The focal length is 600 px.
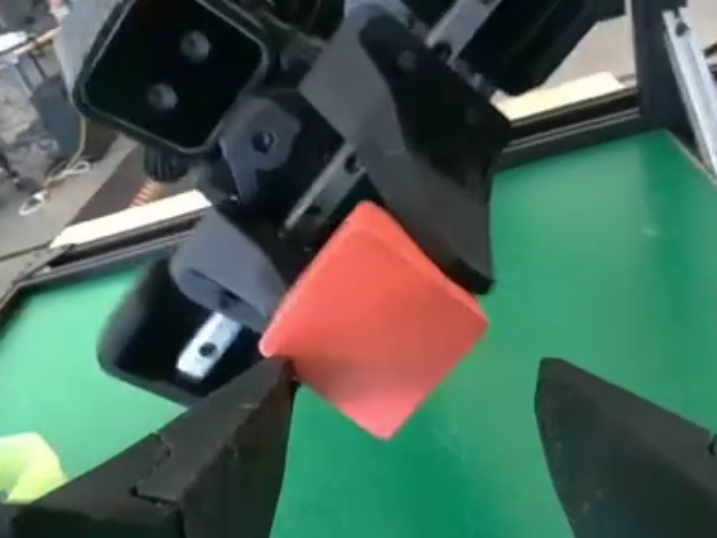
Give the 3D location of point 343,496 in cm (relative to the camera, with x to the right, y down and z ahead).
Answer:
(-0.9, 13.1, 34.1)

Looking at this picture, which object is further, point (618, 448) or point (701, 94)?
point (701, 94)

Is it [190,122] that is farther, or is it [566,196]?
[566,196]

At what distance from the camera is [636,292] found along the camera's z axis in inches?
15.68

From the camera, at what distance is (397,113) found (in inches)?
5.74

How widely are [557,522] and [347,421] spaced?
0.476 feet

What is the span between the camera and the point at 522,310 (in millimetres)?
420

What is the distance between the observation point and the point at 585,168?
1.790ft

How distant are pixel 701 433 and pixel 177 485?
63mm

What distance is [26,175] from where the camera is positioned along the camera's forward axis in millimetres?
4002

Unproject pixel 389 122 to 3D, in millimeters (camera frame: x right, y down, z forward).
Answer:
(8, -35, 145)

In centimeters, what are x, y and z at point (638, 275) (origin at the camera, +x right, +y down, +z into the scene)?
(19.4, 0.5, 41.1)

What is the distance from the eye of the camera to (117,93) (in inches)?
6.75

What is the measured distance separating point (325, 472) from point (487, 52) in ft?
0.869

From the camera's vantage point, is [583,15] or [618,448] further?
[583,15]

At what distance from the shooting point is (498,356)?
39.1 centimetres

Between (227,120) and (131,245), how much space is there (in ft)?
1.889

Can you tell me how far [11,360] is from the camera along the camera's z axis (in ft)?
1.940

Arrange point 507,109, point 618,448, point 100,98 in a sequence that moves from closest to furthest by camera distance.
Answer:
point 618,448
point 100,98
point 507,109

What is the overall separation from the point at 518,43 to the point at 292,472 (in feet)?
0.930

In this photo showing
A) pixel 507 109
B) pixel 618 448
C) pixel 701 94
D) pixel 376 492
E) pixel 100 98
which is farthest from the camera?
pixel 507 109

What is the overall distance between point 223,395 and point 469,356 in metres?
0.328

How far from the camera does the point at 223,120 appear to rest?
189 millimetres
